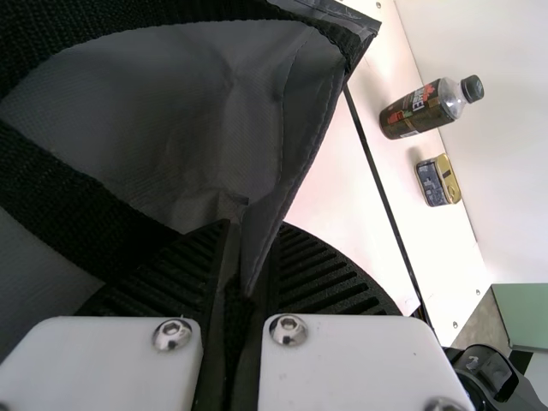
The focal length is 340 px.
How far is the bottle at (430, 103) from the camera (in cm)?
57.5
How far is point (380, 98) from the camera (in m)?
0.63
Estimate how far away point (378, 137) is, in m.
0.60
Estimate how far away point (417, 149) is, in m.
0.68
